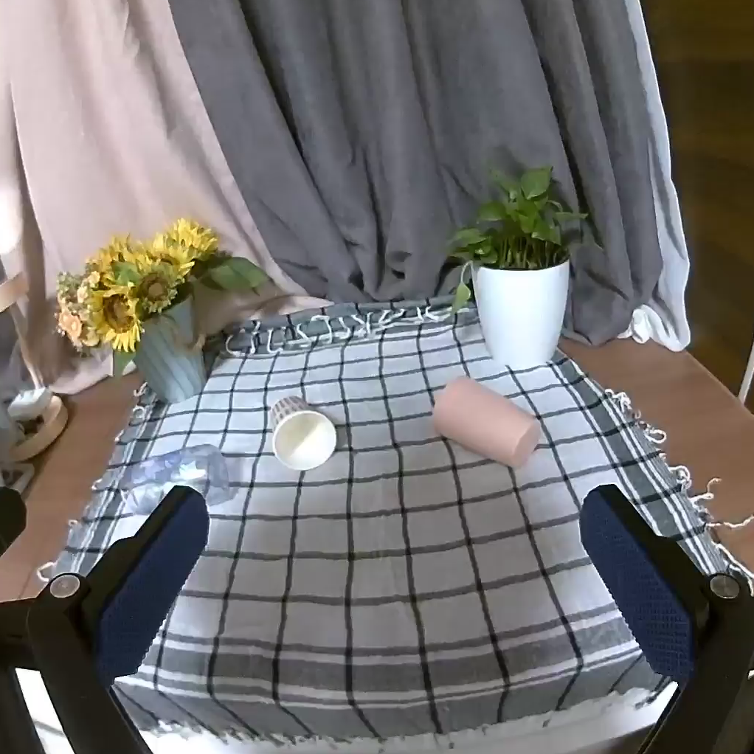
Considering only the image's vertical axis, the way the white paper cup @ column 302, row 432 lies from the checked cloth @ column 409, row 586 is up.
In image terms, the vertical direction the white pot @ column 519, row 306 must move to reach the white paper cup @ column 302, row 432 is down.
Looking at the image, the checked cloth @ column 409, row 586 is positioned relative to the sunflower pot @ column 171, row 362 in this vertical direction: down.
Seen from the camera, the offset of the white paper cup @ column 302, row 432 from the pink cup @ column 470, row 416 is 18.5 centimetres to the left, 2.3 centimetres down and 3.0 centimetres forward.
Moving the pink cup @ column 470, row 416 over to the sunflower pot @ column 171, row 362 requires a horizontal shift in the frame to the left.
The photo shows the white paper cup @ column 302, row 432, relative to the white pot @ column 519, row 306, on the left.
Pushing the white pot @ column 519, row 306 to the checked cloth @ column 409, row 586 moves it, in depth from the camera, closer
In this photo, the way the sunflower pot @ column 171, row 362 must go, left or right, to reach the checked cloth @ column 409, row 586 is right.
